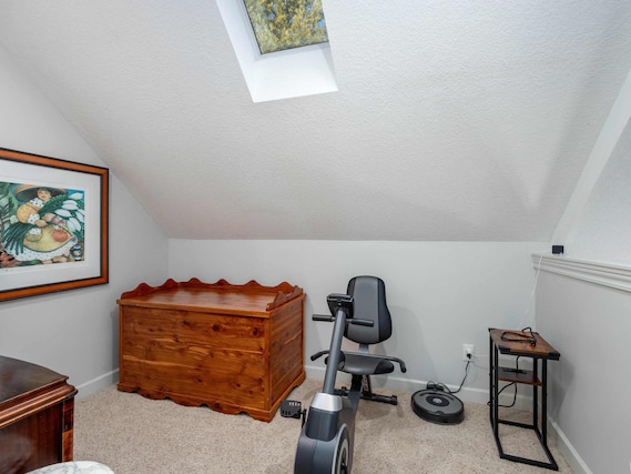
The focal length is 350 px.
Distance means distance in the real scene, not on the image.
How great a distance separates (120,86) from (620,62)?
264cm

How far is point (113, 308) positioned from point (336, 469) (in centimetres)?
228

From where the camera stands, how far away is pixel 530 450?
204 centimetres

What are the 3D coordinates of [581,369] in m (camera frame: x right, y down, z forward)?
(1.40, 0.69, 1.84)

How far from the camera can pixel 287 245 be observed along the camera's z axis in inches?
123

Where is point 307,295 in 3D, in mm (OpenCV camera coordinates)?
(-70, 520, 3074)

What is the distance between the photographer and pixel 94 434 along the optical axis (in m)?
2.13

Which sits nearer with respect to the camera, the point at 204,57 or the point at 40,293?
the point at 204,57

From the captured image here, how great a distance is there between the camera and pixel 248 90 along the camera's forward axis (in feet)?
6.62

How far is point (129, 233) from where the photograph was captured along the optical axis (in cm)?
300

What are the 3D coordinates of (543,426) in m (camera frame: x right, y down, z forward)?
(1.29, 1.07, 1.98)

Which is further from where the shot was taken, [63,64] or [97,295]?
[97,295]

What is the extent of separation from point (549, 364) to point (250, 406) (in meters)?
2.03

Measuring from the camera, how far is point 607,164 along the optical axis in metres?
1.76

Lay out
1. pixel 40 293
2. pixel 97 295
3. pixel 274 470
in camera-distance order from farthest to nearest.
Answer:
pixel 97 295, pixel 40 293, pixel 274 470

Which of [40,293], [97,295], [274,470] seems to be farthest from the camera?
[97,295]

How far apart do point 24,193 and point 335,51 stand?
6.86 feet

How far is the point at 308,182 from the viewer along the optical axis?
2.52 metres

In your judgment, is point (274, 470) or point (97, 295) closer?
point (274, 470)

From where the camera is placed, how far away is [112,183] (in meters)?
2.83

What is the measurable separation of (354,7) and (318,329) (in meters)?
2.35

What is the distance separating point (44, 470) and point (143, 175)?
2.18m

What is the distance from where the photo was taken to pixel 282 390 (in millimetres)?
2581
